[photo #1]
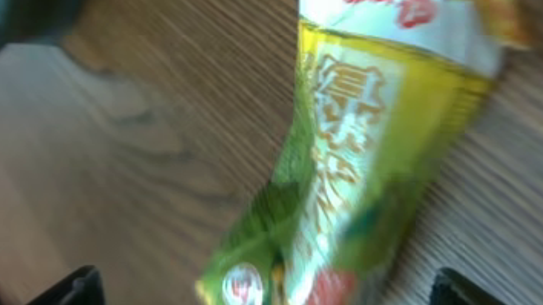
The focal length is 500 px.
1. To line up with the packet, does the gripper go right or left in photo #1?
right
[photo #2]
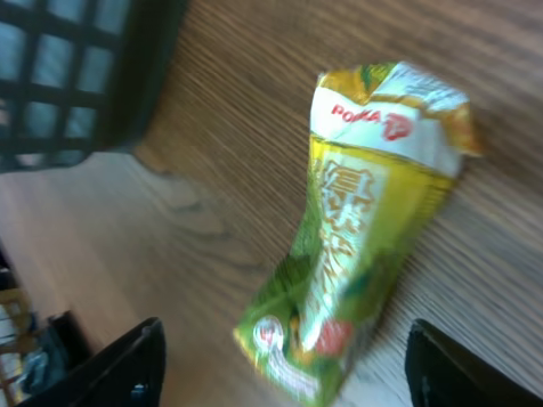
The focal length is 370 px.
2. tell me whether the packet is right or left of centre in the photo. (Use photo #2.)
right
